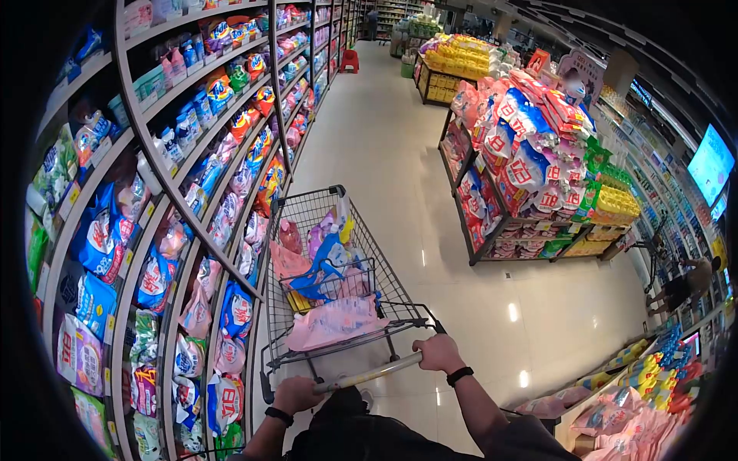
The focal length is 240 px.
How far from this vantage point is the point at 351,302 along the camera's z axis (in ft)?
2.604

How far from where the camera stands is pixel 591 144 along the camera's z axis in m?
1.168

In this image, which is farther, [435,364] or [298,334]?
[298,334]

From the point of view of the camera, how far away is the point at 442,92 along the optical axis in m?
3.553

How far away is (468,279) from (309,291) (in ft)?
4.846

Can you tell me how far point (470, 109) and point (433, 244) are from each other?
1.227m

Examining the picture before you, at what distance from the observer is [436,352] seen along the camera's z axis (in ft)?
1.693

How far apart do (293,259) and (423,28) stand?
25.067ft

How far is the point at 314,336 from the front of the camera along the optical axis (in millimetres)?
617

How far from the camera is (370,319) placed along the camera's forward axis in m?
0.754

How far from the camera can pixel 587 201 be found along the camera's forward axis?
1.323m

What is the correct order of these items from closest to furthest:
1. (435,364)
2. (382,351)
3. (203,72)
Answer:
(435,364) → (203,72) → (382,351)

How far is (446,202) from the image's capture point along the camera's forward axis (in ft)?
7.447

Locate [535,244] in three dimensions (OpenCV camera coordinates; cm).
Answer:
(124.6, 14.5, 169.2)

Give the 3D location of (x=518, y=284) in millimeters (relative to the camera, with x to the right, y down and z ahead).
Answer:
(1210, 527, 1876)

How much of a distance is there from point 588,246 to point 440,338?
2.491m

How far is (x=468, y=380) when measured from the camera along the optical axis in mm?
437

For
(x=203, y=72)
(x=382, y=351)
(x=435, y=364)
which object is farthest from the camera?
(x=382, y=351)

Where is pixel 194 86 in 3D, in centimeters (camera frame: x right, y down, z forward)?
(-86.1, -63.0, 64.5)

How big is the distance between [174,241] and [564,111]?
2242mm

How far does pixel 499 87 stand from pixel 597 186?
121.3 cm
